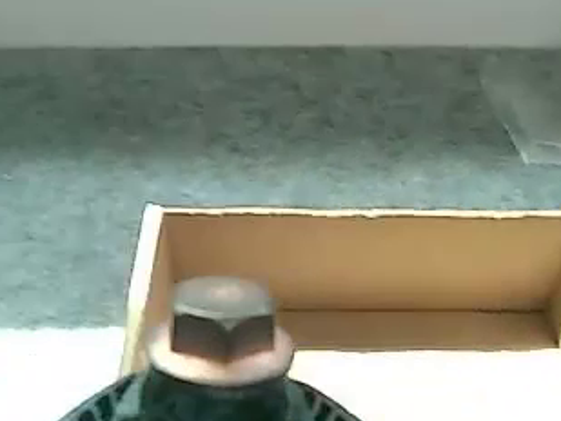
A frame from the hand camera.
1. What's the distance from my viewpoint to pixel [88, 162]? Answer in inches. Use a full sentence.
The estimated depth of pixel [88, 162] from the camera is 14.8 in.
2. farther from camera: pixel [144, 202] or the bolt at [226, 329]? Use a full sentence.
Checking pixel [144, 202] against the bolt at [226, 329], the farther from the camera turns out to be pixel [144, 202].
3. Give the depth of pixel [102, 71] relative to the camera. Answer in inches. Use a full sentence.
From the lens, pixel [102, 71] is about 17.4 in away.
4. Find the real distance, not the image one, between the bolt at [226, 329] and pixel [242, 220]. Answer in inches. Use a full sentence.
As the crow flies, the bolt at [226, 329] to pixel [242, 220] is 6.4 in.
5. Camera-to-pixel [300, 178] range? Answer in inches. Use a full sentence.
In this image, the depth of pixel [300, 178] is roughly 14.7 in.
